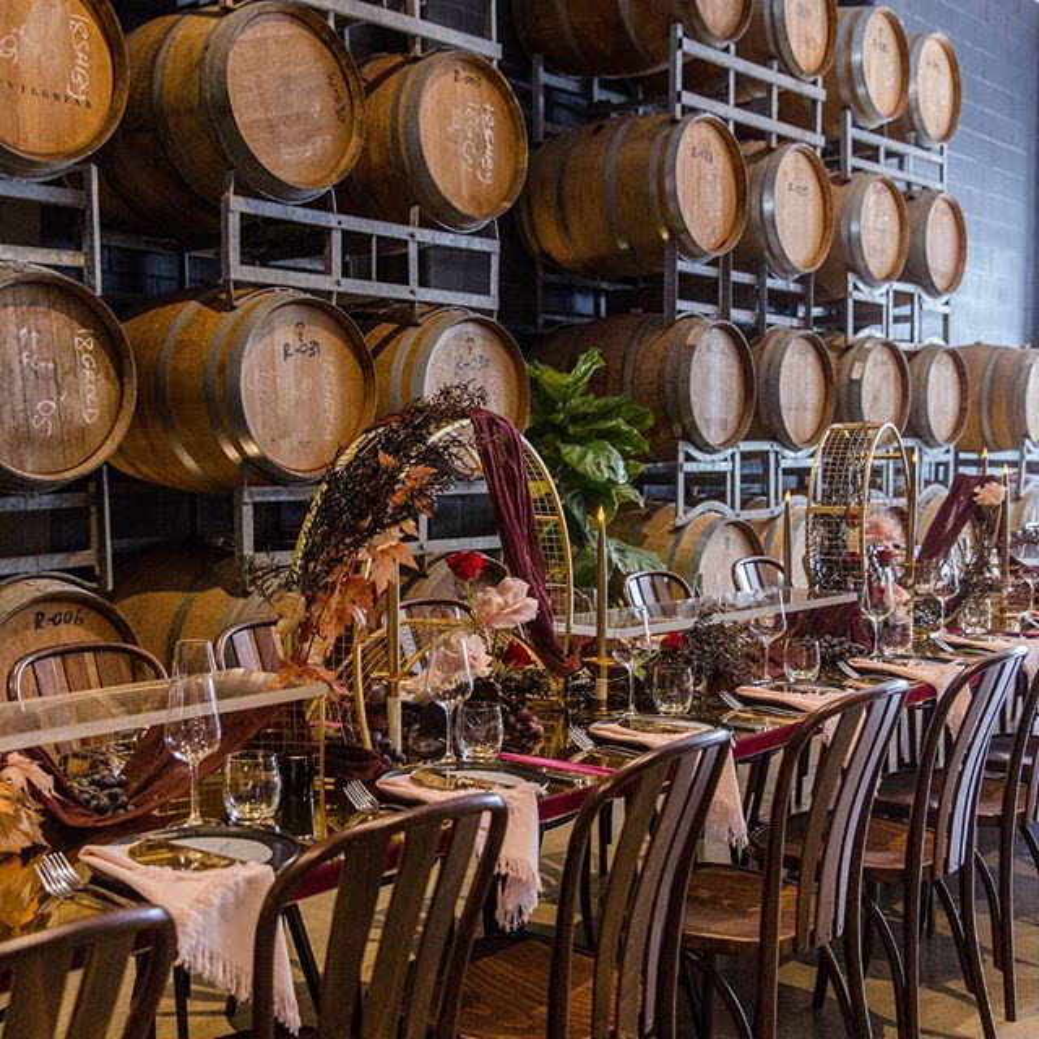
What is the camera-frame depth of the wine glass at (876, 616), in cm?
383.0
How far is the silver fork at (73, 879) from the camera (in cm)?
189.0
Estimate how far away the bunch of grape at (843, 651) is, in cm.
378.7
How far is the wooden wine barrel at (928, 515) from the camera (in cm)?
799.2
